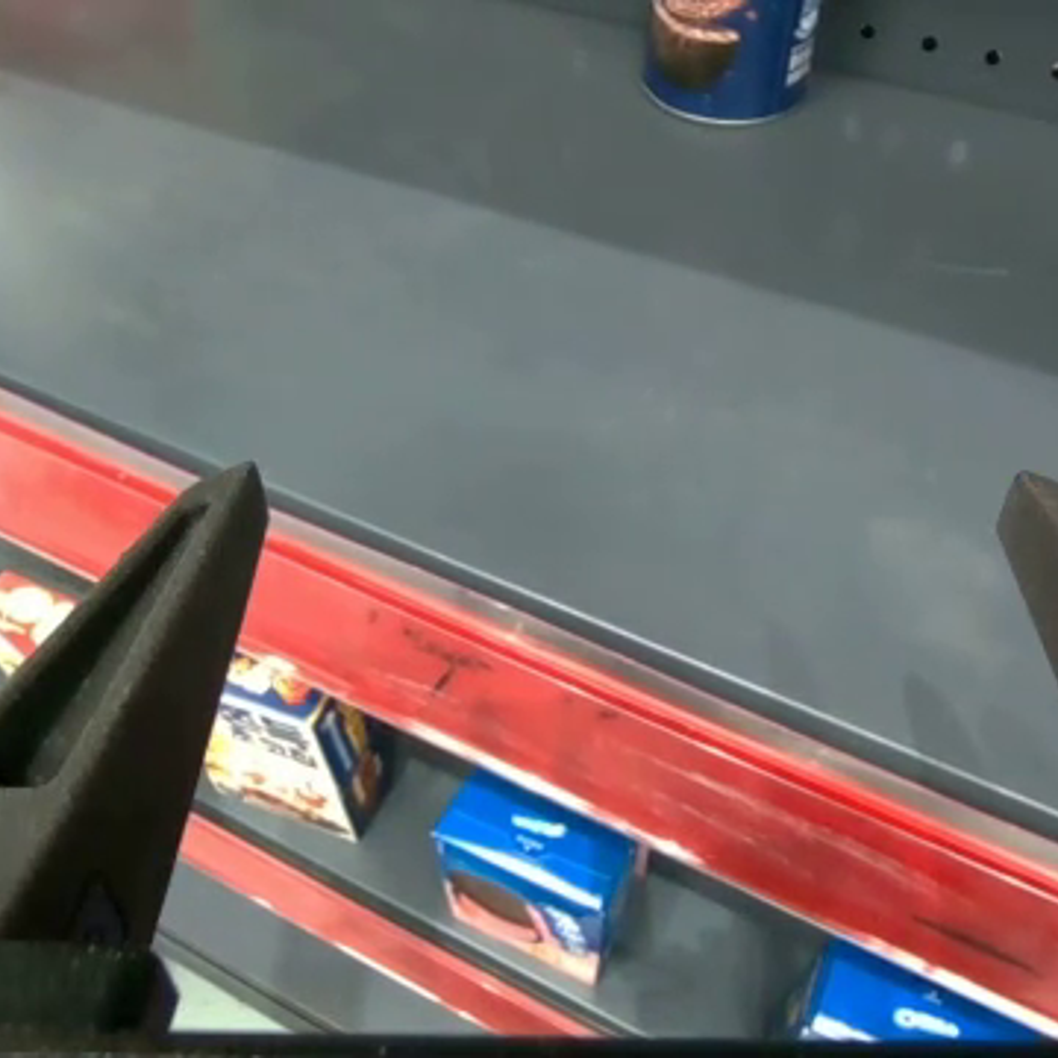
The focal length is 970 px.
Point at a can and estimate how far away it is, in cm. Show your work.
Position in the image: (730, 45)
Edge pixels: (648, 61), (809, 61)
Size in the image = 809 - 648 = 161 px
Actual size ~ 6.4 cm
Distance = focal length * actual size / size in the image = 970 * 6.4 / 161 = 38.6 cm
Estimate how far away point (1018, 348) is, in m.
0.31
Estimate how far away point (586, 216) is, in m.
0.35
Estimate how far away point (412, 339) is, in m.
0.30
